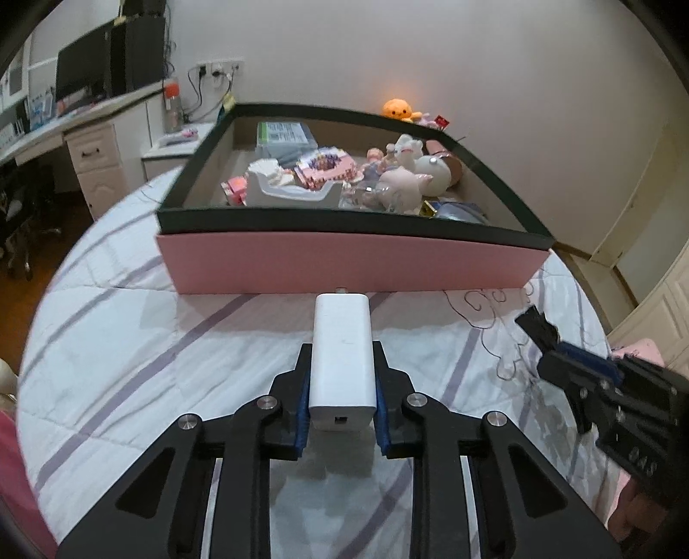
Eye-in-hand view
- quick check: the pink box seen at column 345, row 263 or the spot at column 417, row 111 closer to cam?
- The pink box seen at column 345, row 263 is in front.
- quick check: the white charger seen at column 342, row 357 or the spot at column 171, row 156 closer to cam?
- The white charger seen at column 342, row 357 is in front.
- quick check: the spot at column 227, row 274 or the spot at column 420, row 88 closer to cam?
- The spot at column 227, row 274 is in front.
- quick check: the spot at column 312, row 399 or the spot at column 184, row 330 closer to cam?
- The spot at column 312, row 399 is in front.
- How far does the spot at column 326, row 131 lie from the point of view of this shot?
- 287 mm, roughly.
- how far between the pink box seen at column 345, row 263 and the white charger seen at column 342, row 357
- 64 mm or so.
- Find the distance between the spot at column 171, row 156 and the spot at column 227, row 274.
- They're about 1061 mm apart.
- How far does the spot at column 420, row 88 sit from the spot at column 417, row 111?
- Around 130 mm, point to point.
